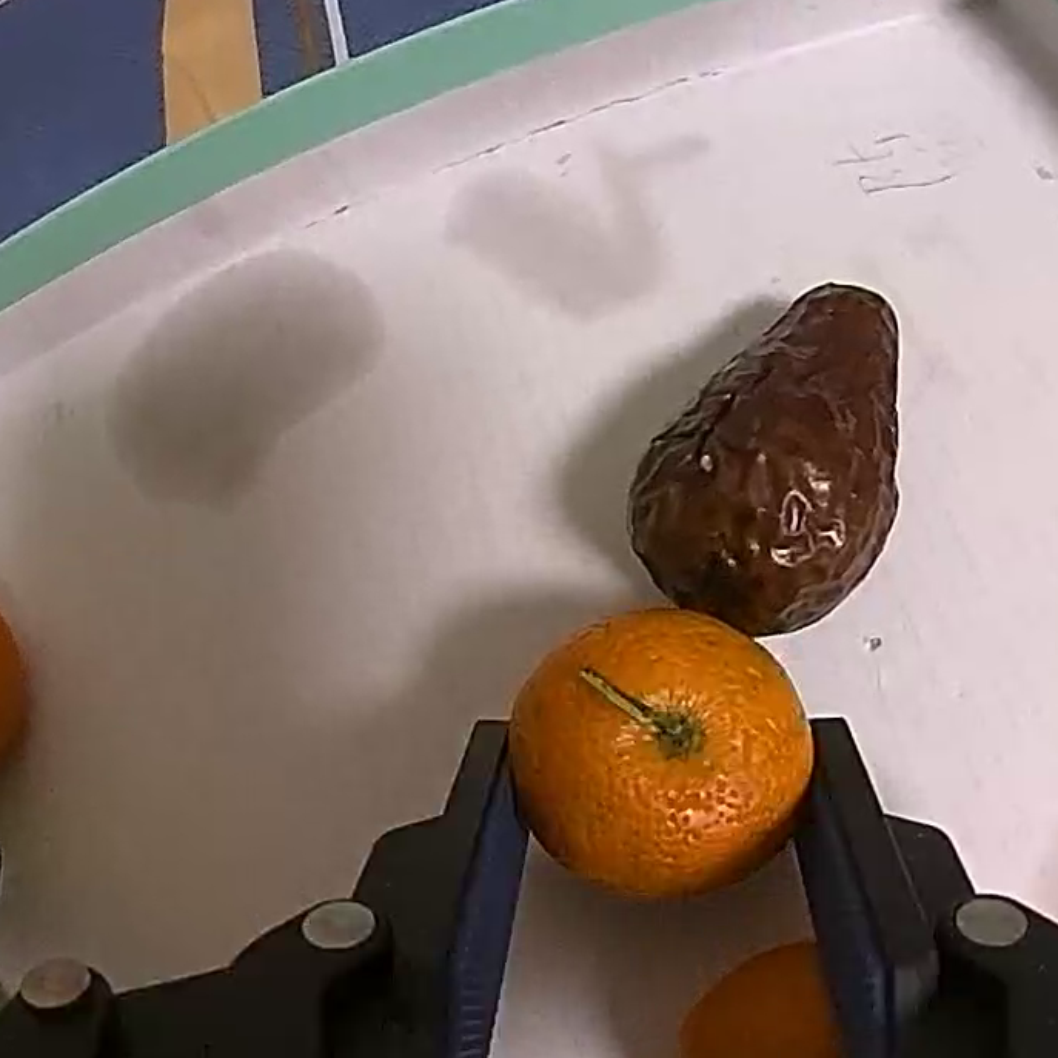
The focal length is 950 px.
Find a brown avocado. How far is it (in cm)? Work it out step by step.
Location: (761, 507)
Edges: (707, 384), (881, 548)
Size in the image = sqrt((881 - 707)**2 + (548 - 384)**2) = 239 px
True size ~ 3.1 cm
Depth = focal length * true size / size in the image = 950 * 3.1 / 239 = 12.3 cm
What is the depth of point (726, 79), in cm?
17.3
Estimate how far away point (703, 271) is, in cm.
15.8
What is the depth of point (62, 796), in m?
0.139
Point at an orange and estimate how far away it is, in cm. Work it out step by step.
Location: (658, 736)
Edges: (514, 783), (807, 724)
Size in the image = sqrt((807 - 514)**2 + (783 - 724)**2) = 299 px
True size ~ 3.4 cm
Depth = focal length * true size / size in the image = 950 * 3.4 / 299 = 10.8 cm
